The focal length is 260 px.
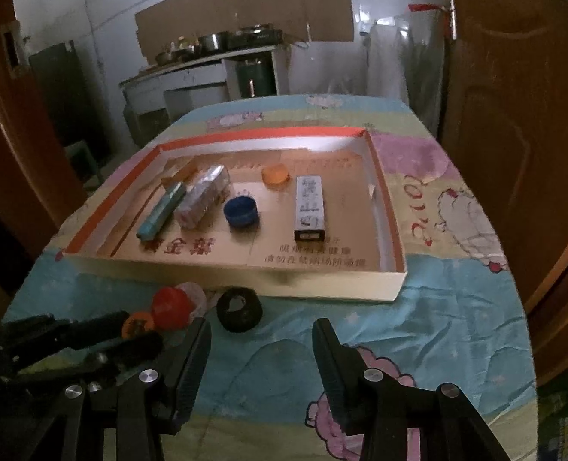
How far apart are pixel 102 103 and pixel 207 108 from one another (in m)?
2.519

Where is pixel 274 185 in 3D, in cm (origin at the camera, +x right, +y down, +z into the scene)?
(-1.0, -4.7, 27.8)

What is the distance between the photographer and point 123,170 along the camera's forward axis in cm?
38.8

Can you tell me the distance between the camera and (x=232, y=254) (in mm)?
215

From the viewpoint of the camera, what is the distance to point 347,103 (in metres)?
0.511

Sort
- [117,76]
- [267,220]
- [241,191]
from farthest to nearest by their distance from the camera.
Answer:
[117,76]
[241,191]
[267,220]

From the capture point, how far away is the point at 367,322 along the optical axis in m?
0.158

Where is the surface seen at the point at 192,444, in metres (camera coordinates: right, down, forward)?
(-0.050, 0.121, 0.108)

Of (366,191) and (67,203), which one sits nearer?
(366,191)

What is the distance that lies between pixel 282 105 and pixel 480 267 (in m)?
0.490

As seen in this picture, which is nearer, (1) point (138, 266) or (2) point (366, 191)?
(1) point (138, 266)

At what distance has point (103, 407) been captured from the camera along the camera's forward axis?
5.2cm

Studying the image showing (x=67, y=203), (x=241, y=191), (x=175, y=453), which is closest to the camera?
(x=175, y=453)

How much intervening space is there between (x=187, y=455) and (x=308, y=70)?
7.103ft

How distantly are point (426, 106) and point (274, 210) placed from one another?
145.0 cm

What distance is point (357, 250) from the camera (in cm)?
20.5

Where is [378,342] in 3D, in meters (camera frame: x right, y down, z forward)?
(0.060, 0.068, 0.148)

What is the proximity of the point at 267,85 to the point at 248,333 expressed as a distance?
177.3cm

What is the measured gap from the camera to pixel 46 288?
205mm

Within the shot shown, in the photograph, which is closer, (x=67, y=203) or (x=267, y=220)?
(x=267, y=220)

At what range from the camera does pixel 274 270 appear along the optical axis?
0.160 metres

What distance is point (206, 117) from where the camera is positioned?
1.786 ft

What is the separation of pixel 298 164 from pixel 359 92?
1886 millimetres
